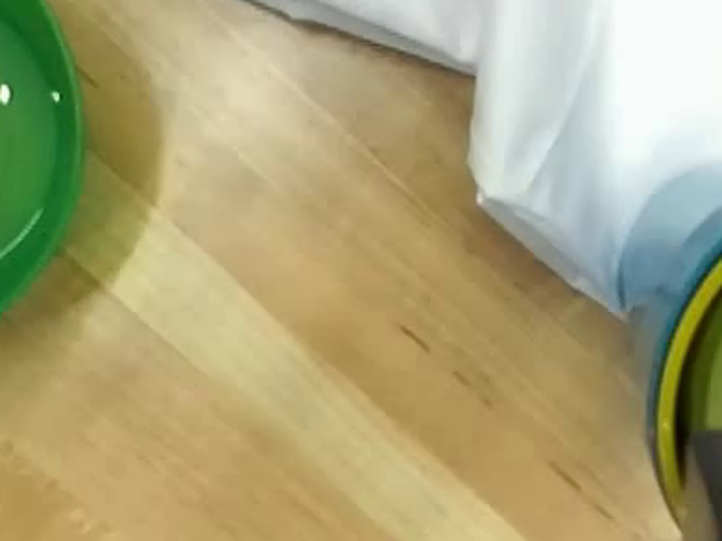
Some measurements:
### Let me know the depth of the spot at x=429, y=207. Round it. Reply in plain English.
39cm from the camera.

### How far away does the spot at x=316, y=418 sit from the point where this was shot? Round it. Reply in plain English.
Estimated at 40cm.

### By how much does the camera's distance to the spot at x=344, y=52 exceed its distance to the spot at x=708, y=451? Round it. Reply in plain English.
The spot at x=344, y=52 is farther by 23cm.

